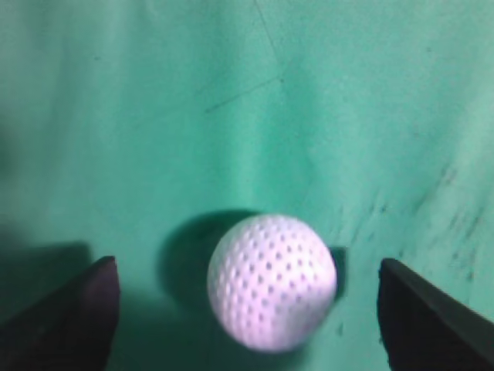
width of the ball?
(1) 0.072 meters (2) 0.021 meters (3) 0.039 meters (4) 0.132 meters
3
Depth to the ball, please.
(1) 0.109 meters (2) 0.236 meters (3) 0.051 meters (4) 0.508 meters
1
